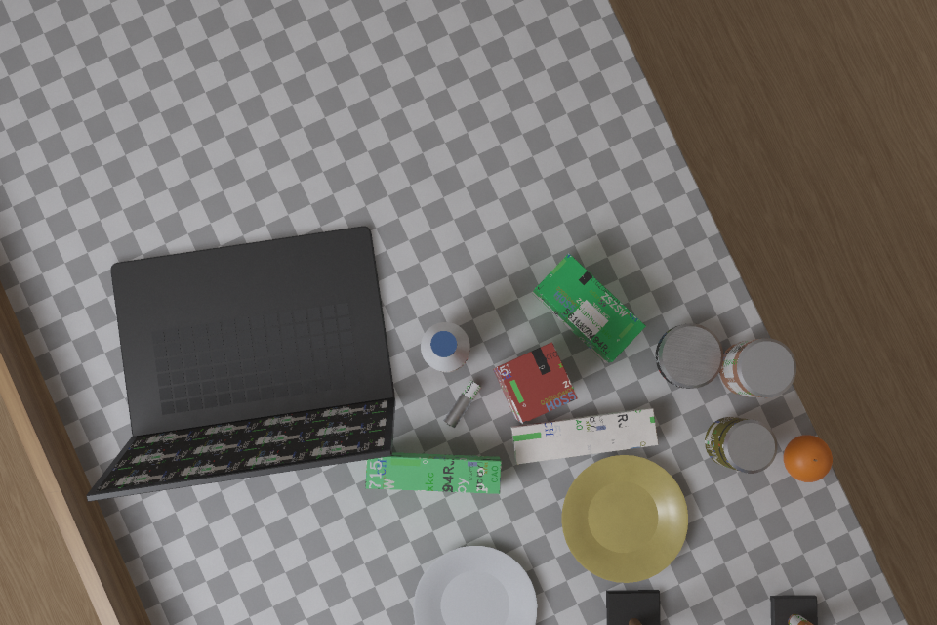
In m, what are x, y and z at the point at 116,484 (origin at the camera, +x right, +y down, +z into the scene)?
(-0.406, 0.199, 1.334)

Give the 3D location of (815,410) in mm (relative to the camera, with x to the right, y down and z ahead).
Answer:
(659, 186, 2192)

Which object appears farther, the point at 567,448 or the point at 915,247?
the point at 915,247

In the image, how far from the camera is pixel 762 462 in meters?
1.412

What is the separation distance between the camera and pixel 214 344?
5.018ft

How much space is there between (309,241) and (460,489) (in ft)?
1.268

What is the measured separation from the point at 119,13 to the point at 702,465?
99.5cm

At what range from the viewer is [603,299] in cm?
147.0

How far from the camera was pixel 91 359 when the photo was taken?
154.1 centimetres

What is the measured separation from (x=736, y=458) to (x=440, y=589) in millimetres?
421

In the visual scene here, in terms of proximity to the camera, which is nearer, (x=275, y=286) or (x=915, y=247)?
(x=275, y=286)

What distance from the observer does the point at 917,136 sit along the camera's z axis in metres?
2.225

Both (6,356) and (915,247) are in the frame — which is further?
(915,247)

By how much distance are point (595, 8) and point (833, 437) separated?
1036 mm

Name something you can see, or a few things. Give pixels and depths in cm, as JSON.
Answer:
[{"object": "can", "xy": [741, 444], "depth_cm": 141.3}, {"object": "battery", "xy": [462, 403], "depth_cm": 152.0}]

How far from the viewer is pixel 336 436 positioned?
1395mm

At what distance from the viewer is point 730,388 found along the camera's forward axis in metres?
1.515

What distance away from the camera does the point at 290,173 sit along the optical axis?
1.557 m
